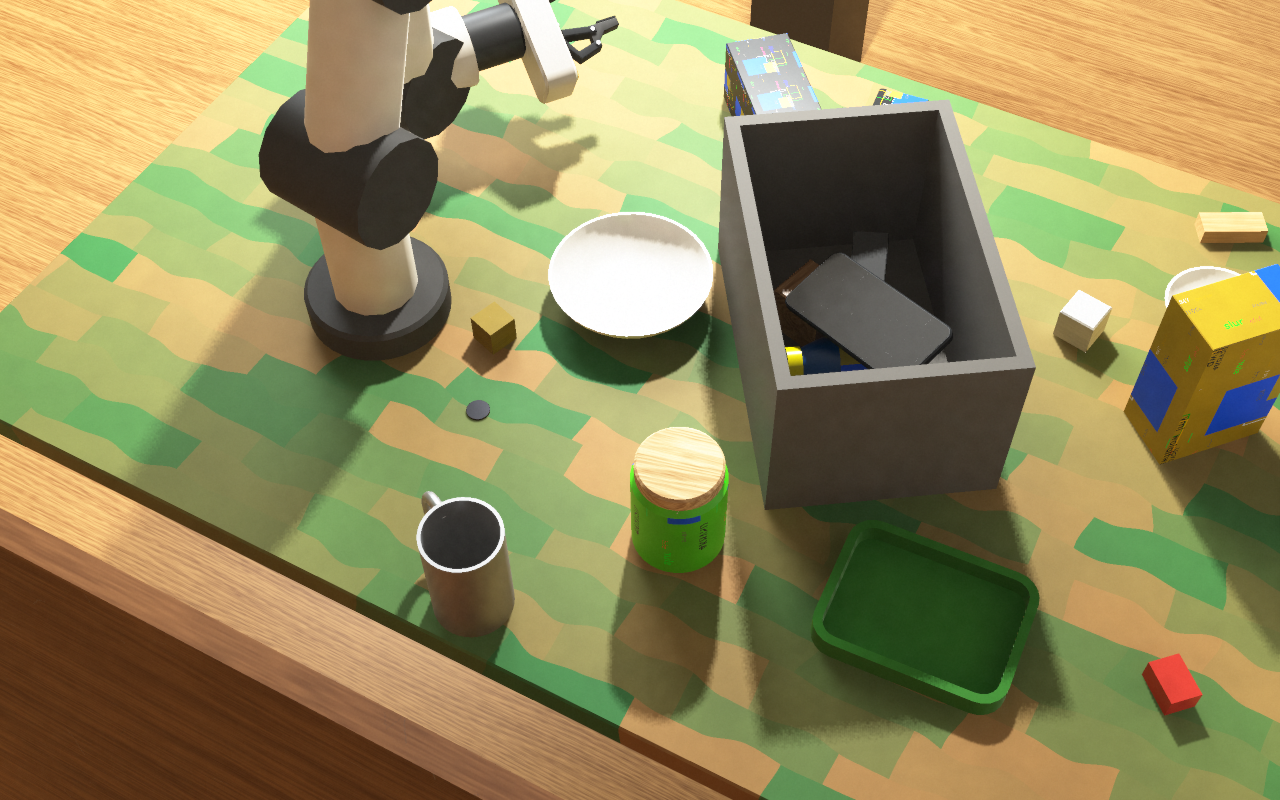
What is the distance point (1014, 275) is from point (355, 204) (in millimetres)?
626

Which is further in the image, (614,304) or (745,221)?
(614,304)

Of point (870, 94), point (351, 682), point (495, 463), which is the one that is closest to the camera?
point (495, 463)

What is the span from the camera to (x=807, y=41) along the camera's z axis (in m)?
2.599

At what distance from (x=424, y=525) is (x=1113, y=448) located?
0.601 m

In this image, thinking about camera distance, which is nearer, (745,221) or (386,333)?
(745,221)

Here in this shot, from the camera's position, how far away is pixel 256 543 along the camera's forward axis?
1279 millimetres

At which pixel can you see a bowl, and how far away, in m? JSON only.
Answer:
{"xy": [630, 274], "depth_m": 1.447}

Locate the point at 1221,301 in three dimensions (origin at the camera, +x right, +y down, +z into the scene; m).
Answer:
(0.464, -0.079, 1.218)

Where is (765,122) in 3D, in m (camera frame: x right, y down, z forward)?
(0.109, -0.242, 1.330)

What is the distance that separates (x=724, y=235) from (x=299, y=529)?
0.465 metres

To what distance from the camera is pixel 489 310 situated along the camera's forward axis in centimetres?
139.1

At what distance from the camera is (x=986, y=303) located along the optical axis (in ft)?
4.079

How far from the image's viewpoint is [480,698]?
207.3cm

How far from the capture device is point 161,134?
8.953ft

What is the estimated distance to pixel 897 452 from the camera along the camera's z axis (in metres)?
1.244

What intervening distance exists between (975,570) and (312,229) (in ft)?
2.335

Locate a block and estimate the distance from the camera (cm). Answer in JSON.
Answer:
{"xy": [1231, 227], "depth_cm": 145.9}

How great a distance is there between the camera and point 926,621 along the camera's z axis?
122.7 cm
